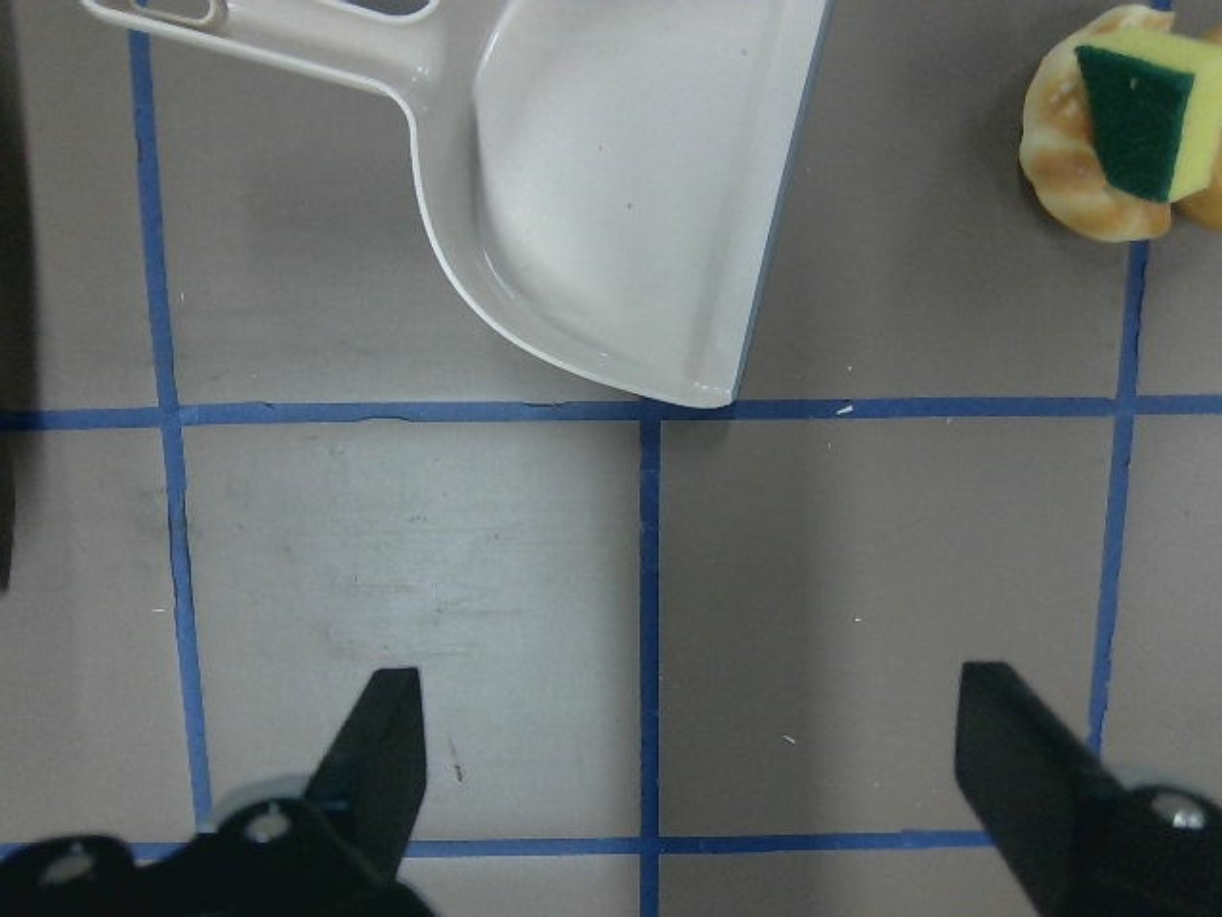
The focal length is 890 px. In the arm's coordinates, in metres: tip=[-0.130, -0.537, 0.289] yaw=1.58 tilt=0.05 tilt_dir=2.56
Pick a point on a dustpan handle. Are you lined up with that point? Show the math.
Dustpan handle: pixel (329, 39)
Spot straight below the gripper: (646, 439)
Gap right in the picture: about -0.125 m
Gap up in the picture: about 0.172 m
Picture right, in the arm's axes = (cos(yaw), sin(yaw)) = (cos(1.58), sin(1.58)) = (-0.009, 1.000)
Picture up, in the arm's axes = (-sin(yaw), cos(yaw)) = (-1.000, -0.009)
Move = gap right * picture right + gap up * picture up = -0.125 * (-0.009, 1.000) + 0.172 * (-1.000, -0.009) = (-0.171, -0.127) m
New position = tip + move = (-0.130, -0.537) + (-0.171, -0.127) = (-0.301, -0.664) m
Distance to move = sqrt((-0.171)^2 + (-0.127)^2) = 0.213 m
Lined up (within 0.02 m)? 0.213 >= 0.02, so no
